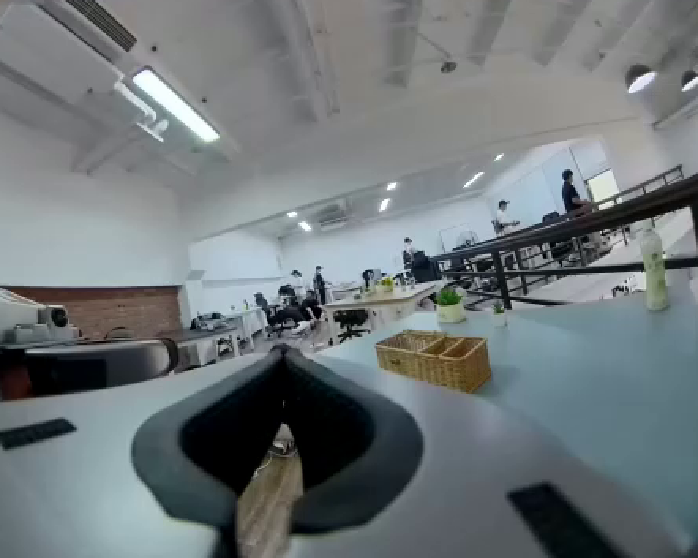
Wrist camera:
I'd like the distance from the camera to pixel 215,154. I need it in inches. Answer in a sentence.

Pixel 215,154 sits 113.3in from the camera.

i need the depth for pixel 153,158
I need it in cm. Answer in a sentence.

The depth of pixel 153,158 is 209.9cm.

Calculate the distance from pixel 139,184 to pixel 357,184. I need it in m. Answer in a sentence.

The actual distance between pixel 139,184 and pixel 357,184 is close to 3.131m.

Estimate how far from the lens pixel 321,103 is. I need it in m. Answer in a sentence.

From the lens, pixel 321,103 is about 2.665m away.

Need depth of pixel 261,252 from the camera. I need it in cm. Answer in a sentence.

Measured from the camera, pixel 261,252 is 562.0cm away.

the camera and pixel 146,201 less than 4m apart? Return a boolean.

True

